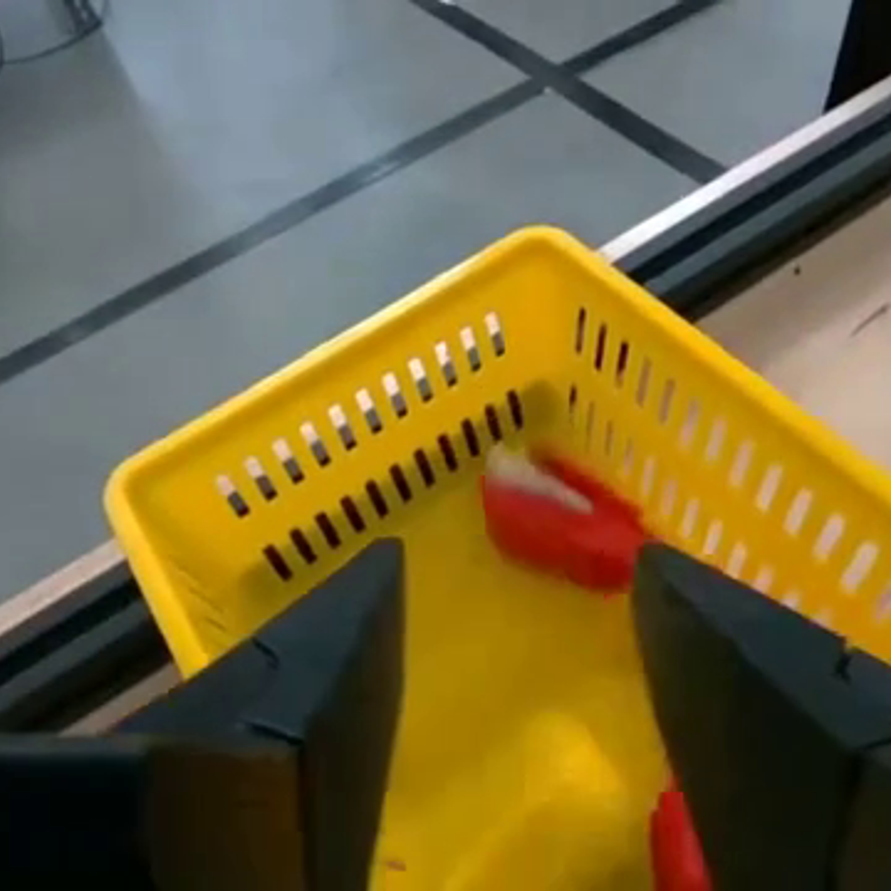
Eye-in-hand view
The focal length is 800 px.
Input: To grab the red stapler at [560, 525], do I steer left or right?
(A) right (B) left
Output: (A) right
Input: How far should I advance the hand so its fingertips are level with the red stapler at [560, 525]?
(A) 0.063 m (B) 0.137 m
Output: (A) 0.063 m
